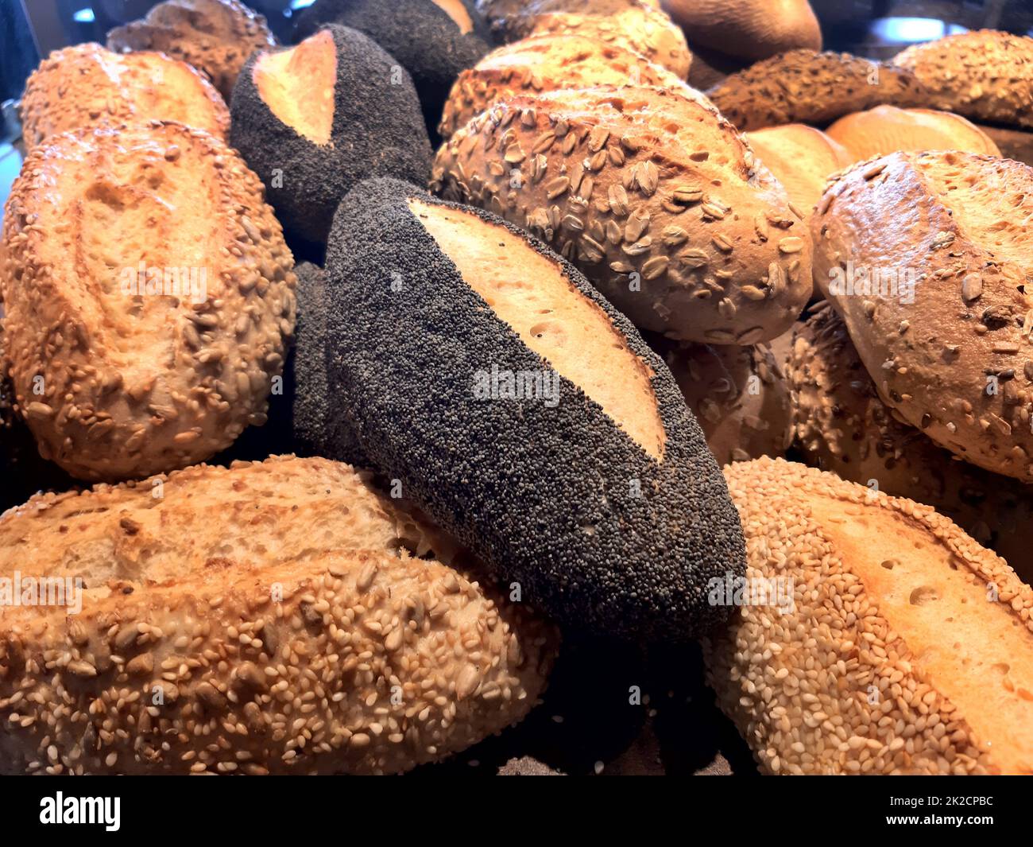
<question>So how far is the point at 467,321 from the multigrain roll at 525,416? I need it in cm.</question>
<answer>Around 3.0 cm.</answer>
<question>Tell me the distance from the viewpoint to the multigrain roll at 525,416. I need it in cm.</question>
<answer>Close to 23.7 cm.</answer>
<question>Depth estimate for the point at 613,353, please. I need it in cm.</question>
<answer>25.7 cm, roughly.</answer>
